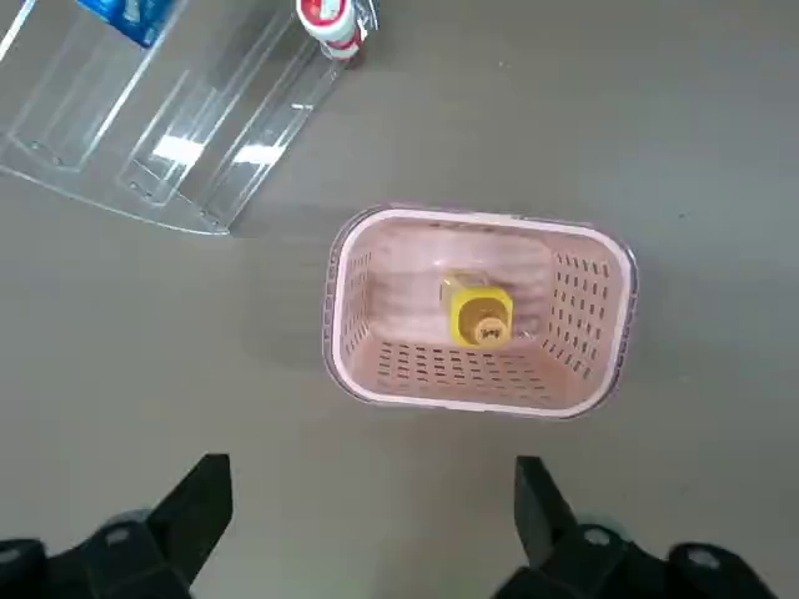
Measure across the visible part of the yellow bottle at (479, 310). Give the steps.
Physical size ≈ 6.3 cm
Opposite edges: (446, 310), (512, 310)
Size in pixels = 512 − 446 = 66 px
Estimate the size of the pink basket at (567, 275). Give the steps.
Physical size ≈ 29.6 cm
Opposite edges: (326, 299), (628, 325)
Size in pixels = √((628 − 326)² + (325 − 299)²) = 303 px
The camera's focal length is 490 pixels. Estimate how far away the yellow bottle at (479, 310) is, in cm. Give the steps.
Distance = focal length × physical size / size in pixels = 490 × 6.3 / 66 = 46.8 cm
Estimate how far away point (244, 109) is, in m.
0.59
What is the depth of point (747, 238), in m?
0.63
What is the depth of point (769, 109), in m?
0.60
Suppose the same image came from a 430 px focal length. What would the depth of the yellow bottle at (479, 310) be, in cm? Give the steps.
Distance = focal length × physical size / size in pixels = 430 × 6.3 / 66 = 41.0 cm
